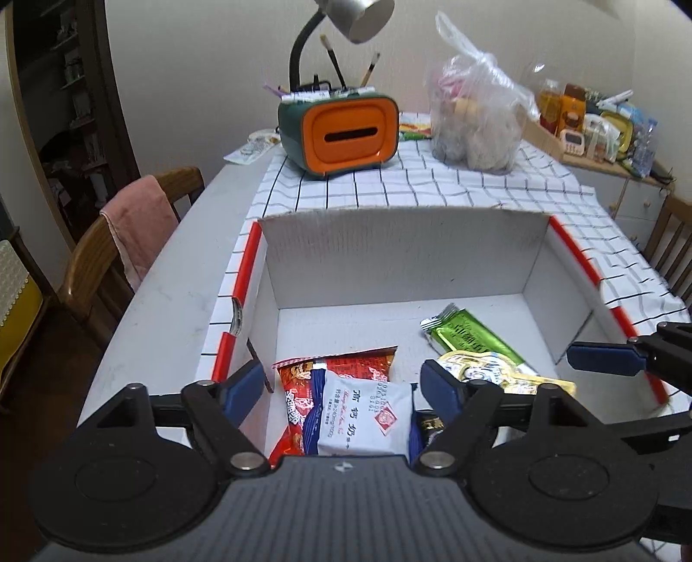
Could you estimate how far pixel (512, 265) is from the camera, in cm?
30.5
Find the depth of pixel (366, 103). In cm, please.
48.9
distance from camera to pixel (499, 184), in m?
0.533
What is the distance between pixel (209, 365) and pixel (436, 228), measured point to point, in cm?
24.7
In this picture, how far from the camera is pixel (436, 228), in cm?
27.9
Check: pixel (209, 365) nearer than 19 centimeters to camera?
nope
